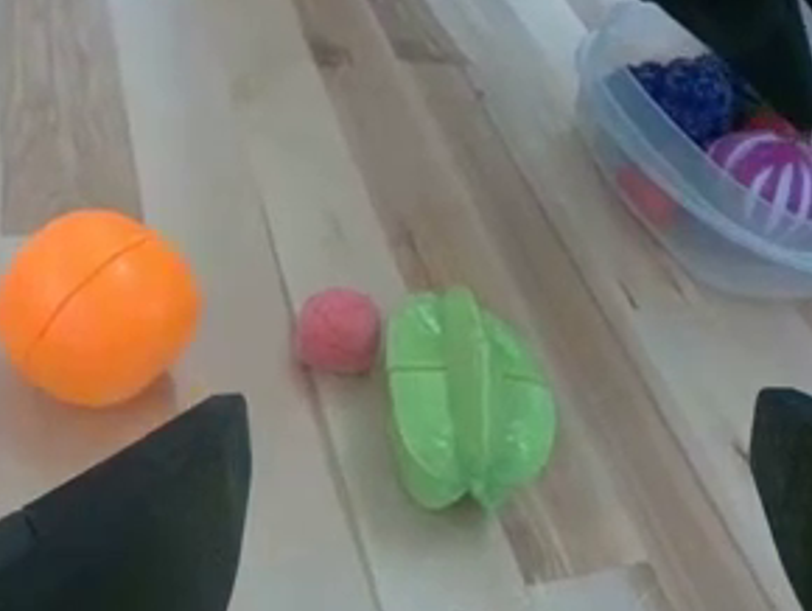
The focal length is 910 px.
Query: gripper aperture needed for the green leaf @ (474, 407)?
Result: 44 millimetres.
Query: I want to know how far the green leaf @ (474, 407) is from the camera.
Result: 245 millimetres.
